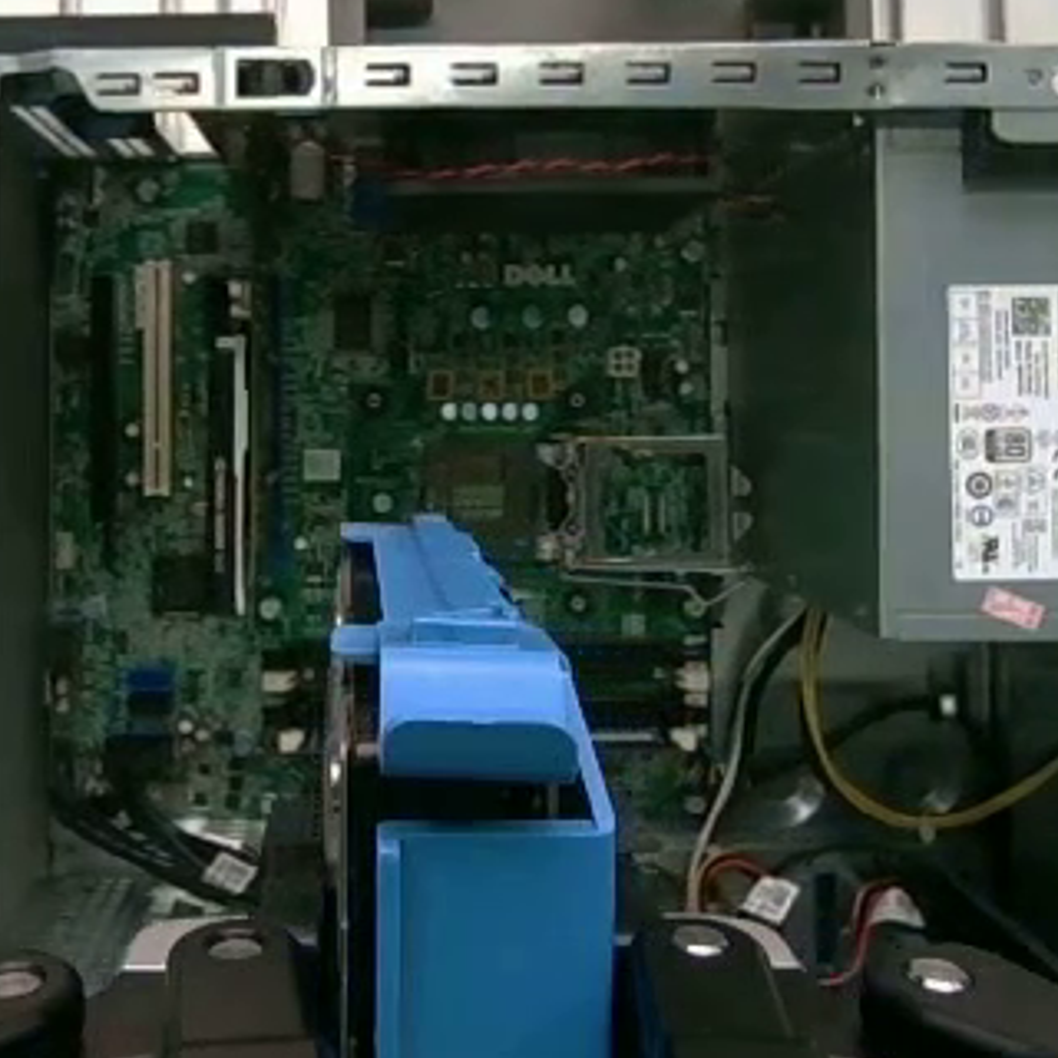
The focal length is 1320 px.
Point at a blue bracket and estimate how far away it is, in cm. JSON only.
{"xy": [494, 914], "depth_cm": 11.7}
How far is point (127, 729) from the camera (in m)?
0.48
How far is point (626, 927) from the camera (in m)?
0.12
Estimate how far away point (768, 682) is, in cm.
48.7
